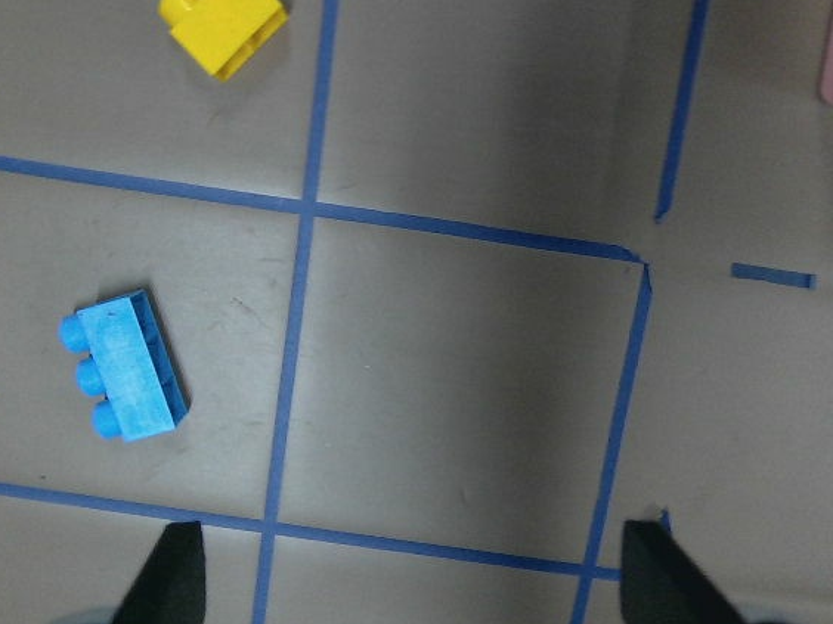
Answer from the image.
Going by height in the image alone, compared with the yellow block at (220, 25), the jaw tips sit lower.
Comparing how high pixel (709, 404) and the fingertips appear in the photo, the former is higher.
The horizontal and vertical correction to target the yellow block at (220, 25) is 103 millimeters left and 187 millimeters up.
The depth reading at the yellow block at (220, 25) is 421 millimeters.
